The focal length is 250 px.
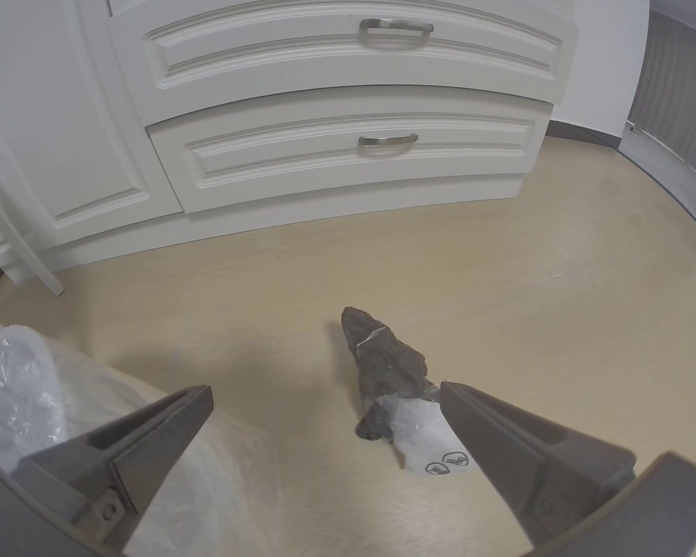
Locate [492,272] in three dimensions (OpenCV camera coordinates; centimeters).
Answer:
(26.7, -0.8, 42.9)

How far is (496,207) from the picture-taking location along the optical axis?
0.57 m

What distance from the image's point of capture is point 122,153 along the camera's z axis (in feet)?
0.95

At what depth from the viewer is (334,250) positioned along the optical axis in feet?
1.52

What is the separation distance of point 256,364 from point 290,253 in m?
0.22

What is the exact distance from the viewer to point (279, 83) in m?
0.28

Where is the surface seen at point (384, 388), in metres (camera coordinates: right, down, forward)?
(0.032, 0.091, 0.199)

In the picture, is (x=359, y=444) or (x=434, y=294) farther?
(x=434, y=294)

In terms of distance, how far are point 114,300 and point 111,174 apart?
0.25 metres

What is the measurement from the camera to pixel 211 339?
344 millimetres

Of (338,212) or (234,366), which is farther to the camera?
(338,212)

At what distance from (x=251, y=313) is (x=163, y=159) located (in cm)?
30.8

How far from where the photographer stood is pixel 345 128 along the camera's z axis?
0.37 m

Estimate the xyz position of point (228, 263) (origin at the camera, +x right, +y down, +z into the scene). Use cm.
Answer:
(-23.0, -2.8, 44.4)

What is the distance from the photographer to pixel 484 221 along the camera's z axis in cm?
52.4

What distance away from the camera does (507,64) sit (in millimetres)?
305

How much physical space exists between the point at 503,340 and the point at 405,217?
31.3 cm

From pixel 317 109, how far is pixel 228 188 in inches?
8.28

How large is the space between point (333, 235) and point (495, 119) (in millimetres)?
403

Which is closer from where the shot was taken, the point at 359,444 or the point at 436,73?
the point at 359,444

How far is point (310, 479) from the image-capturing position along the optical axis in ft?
0.77

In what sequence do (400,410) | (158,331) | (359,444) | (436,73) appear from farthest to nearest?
(158,331) → (436,73) → (359,444) → (400,410)

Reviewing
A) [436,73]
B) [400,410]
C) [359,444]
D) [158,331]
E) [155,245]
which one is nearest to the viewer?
[400,410]
